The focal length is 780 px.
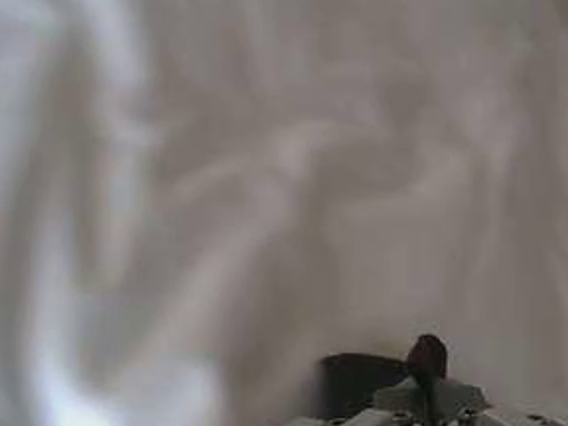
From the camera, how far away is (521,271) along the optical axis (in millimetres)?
511

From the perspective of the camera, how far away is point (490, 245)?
0.484 m

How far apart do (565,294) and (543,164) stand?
7.22 inches

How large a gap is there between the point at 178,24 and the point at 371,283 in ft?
0.493

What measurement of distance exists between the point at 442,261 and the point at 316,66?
13.5cm

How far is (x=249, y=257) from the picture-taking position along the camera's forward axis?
307 mm

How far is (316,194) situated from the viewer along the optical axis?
1.221 feet

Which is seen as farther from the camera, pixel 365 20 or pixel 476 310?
pixel 365 20

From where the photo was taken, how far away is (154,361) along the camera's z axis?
0.244 meters

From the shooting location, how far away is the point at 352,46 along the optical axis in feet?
1.706

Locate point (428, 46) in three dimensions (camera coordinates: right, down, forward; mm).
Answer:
(124, -142, 654)

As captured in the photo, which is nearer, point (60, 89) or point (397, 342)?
point (60, 89)

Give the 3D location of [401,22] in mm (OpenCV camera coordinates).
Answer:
(98, -157, 638)

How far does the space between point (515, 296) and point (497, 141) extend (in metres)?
0.188

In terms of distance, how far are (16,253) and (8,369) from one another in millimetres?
35

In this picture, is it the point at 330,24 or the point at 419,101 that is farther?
the point at 419,101

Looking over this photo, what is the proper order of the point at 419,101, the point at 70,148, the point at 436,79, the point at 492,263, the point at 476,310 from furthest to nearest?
the point at 436,79 > the point at 419,101 > the point at 492,263 > the point at 476,310 > the point at 70,148

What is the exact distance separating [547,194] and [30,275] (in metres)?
0.536

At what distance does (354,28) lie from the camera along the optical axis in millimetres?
539

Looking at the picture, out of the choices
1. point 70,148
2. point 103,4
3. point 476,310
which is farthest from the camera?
point 476,310

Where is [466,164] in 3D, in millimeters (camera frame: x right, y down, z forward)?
(131, -34, 546)

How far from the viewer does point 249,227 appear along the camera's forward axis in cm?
31.9

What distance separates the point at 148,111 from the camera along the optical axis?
0.321m
